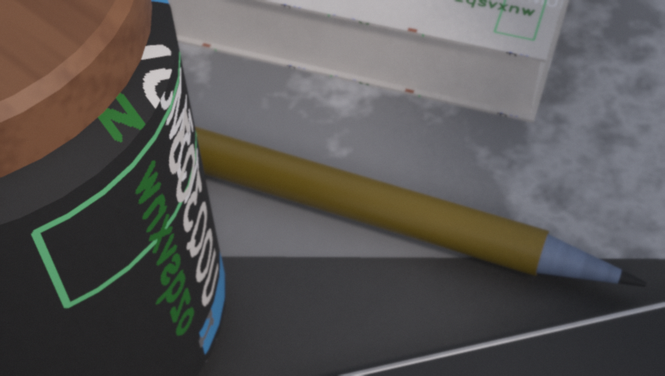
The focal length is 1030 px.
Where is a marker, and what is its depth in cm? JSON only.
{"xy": [401, 210], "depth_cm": 26.4}
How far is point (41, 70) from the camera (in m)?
0.157
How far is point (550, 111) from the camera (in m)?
0.298
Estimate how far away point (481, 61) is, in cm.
28.6
